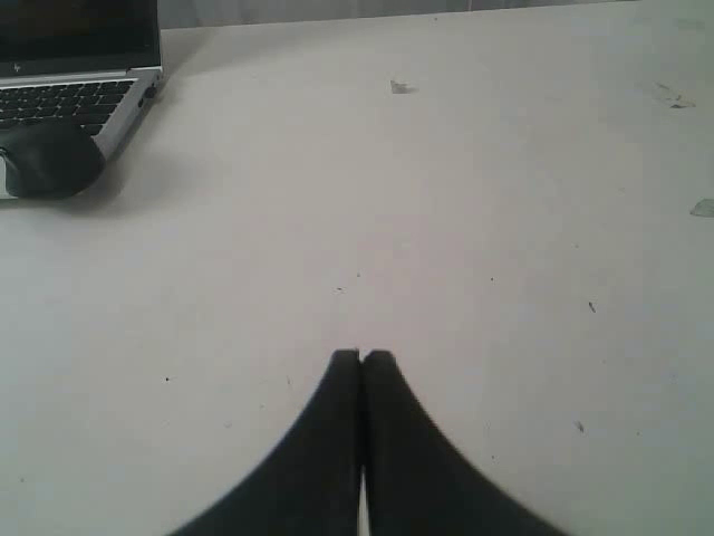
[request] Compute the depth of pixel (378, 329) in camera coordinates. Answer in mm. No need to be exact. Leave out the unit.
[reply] 294
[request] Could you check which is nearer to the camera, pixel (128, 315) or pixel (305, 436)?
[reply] pixel (305, 436)
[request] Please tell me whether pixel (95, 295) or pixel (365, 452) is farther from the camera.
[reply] pixel (95, 295)
